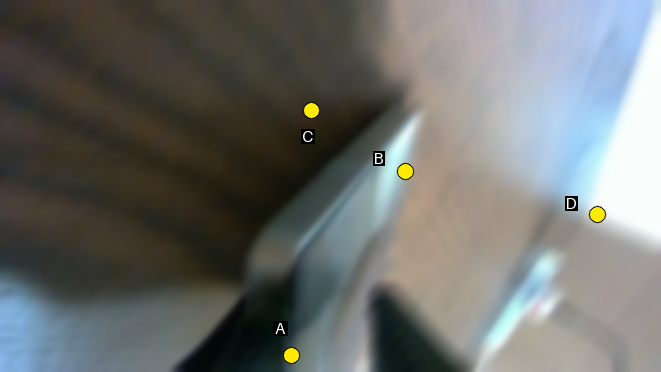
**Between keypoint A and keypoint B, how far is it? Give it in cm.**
~7.3 centimetres

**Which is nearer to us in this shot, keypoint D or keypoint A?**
keypoint A

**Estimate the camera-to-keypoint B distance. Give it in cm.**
~12.0 centimetres

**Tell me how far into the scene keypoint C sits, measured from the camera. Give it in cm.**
~8.8 centimetres

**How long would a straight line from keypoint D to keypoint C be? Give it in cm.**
~111.7 centimetres

